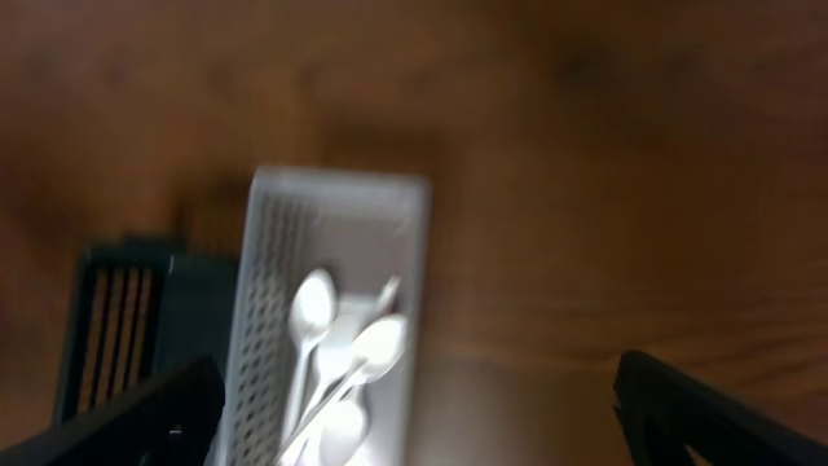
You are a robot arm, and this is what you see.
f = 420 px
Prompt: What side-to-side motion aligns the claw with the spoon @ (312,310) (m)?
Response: Estimate: 0.088 meters to the left.

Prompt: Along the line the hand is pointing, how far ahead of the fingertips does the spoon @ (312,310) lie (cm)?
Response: That'd be 23.6 centimeters.

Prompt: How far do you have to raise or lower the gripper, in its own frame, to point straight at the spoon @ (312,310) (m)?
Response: It's 0.146 meters down.

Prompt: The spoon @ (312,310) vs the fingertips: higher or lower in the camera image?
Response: In the camera image, the spoon @ (312,310) appears higher than the fingertips.

